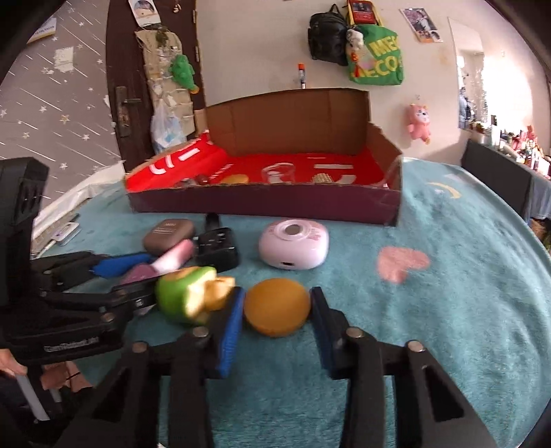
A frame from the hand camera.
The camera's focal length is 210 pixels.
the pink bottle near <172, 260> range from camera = 15.8 centimeters
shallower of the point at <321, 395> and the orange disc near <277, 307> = The point at <321, 395>
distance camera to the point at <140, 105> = 72.0 centimeters
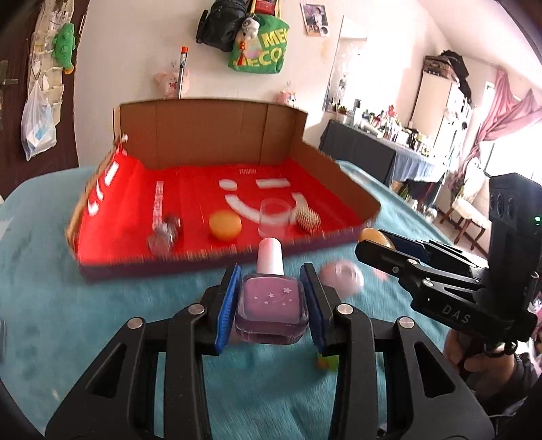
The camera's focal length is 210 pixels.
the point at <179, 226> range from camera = 22.3 centimeters
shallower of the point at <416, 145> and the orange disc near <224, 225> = The orange disc near <224, 225>
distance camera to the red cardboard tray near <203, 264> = 18.2 centimeters
